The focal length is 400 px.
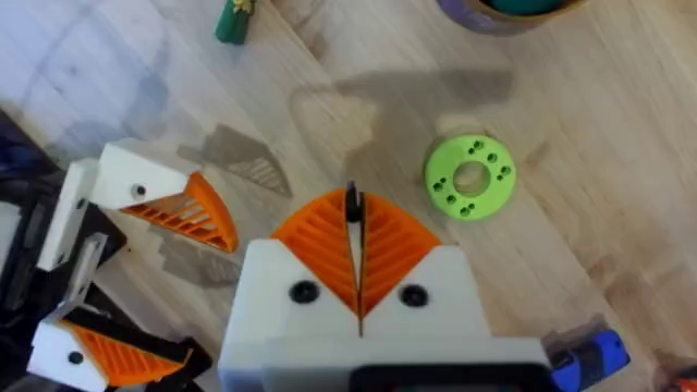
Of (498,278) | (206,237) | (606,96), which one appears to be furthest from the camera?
(498,278)

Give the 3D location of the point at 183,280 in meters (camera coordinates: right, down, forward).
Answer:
(-0.194, 0.104, 0.455)

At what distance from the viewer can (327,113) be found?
1.339ft

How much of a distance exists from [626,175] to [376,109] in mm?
271

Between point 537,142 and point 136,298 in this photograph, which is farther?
point 136,298

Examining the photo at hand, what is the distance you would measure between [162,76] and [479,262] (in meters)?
0.389

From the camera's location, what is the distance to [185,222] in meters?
0.269

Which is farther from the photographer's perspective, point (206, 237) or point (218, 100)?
point (218, 100)

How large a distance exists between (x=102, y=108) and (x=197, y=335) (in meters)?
0.275

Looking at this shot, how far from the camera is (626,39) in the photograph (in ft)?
1.264

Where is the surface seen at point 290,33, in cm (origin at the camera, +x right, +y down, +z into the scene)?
(-6.2, -15.4, 39.1)

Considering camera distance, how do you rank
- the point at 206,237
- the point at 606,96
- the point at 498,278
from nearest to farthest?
the point at 206,237 < the point at 606,96 < the point at 498,278

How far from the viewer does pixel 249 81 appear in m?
0.402

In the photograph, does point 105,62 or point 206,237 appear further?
point 105,62

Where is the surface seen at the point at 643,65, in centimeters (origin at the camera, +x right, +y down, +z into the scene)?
(28.4, -12.2, 39.0)

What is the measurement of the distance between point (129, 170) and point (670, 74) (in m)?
0.484

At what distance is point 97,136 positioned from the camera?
41.9 centimetres

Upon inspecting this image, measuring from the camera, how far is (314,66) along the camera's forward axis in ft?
1.305

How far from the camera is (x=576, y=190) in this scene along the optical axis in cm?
42.1

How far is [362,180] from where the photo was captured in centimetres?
42.3

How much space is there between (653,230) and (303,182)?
0.382 m

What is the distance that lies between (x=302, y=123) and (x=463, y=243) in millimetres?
217

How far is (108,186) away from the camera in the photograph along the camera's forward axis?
24.6cm
